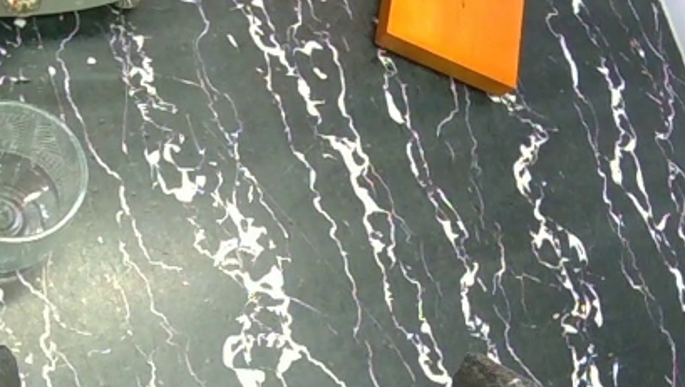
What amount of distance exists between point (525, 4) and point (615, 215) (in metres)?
0.19

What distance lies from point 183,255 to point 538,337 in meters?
0.29

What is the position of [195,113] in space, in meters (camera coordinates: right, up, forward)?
(-0.100, 0.054, 0.488)

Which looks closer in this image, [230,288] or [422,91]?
[230,288]

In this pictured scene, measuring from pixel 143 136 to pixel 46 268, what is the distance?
0.11 m

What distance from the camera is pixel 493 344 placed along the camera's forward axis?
0.56 m

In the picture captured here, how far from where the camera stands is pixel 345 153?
53.8 cm

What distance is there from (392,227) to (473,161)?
98 millimetres

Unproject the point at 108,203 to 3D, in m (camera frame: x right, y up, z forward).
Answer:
(-0.147, -0.006, 0.441)

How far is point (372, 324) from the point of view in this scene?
50.9cm

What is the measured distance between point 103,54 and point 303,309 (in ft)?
0.70

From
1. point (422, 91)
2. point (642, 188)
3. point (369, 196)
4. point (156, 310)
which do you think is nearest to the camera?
point (156, 310)

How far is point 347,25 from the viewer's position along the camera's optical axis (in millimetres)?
572

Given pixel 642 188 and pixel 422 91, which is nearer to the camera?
pixel 422 91

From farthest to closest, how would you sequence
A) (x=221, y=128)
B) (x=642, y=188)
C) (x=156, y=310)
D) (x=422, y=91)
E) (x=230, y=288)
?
(x=642, y=188) → (x=422, y=91) → (x=221, y=128) → (x=230, y=288) → (x=156, y=310)

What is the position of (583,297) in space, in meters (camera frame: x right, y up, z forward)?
(0.194, -0.086, 0.612)

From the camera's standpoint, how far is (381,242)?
531 mm

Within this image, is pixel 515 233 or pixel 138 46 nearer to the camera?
pixel 138 46

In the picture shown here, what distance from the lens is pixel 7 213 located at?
0.40 meters

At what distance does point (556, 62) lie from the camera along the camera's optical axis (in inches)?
26.44

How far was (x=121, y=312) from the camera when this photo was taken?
16.73 inches

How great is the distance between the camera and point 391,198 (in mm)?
546

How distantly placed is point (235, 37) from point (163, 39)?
5.3cm
